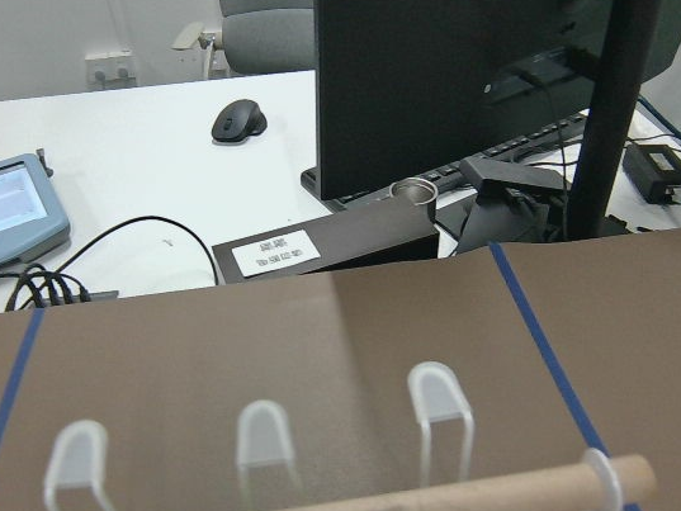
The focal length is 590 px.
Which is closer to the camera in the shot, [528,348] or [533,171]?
[528,348]

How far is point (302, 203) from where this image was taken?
0.780 m

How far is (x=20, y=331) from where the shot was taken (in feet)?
1.549

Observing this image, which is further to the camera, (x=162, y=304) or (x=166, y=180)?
(x=166, y=180)

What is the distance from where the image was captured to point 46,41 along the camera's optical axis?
7.023 feet

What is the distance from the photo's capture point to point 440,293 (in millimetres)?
493

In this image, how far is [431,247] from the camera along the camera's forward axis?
622 millimetres

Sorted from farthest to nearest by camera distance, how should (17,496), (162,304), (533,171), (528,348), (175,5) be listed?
(175,5) → (533,171) → (162,304) → (528,348) → (17,496)

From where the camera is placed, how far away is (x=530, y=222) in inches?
25.97

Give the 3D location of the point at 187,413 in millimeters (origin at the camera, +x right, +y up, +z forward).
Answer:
(-108, -111, 408)

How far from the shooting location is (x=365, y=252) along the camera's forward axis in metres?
0.592

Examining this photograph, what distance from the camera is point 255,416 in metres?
0.219

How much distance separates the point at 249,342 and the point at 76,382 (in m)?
0.130

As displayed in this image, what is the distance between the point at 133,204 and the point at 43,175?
0.423 ft

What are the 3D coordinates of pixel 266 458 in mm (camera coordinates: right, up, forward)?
(-26, -73, 208)

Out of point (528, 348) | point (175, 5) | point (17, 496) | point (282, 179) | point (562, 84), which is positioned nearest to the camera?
point (17, 496)

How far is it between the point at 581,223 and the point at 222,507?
0.454 metres

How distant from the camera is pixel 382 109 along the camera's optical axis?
1.663 ft

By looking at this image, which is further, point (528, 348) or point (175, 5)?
point (175, 5)

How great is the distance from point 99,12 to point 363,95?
1998 mm

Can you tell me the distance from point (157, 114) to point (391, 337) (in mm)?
706

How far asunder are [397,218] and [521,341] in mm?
226

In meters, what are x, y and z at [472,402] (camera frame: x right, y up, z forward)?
(0.092, -0.103, 0.409)
